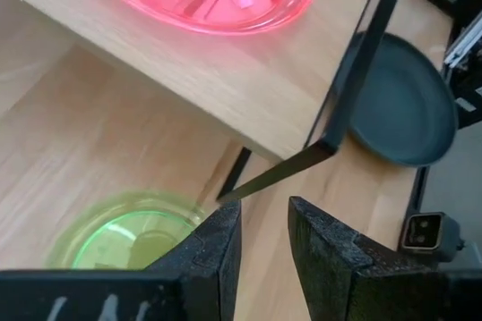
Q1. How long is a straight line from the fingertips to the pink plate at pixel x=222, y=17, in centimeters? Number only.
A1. 12.6

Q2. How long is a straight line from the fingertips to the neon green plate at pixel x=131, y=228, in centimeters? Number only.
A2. 18.9

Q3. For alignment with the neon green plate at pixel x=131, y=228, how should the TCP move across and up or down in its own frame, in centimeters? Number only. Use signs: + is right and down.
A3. -10.8, 8.8

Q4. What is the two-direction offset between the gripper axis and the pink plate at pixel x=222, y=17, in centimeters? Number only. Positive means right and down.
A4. -2.1, -7.9

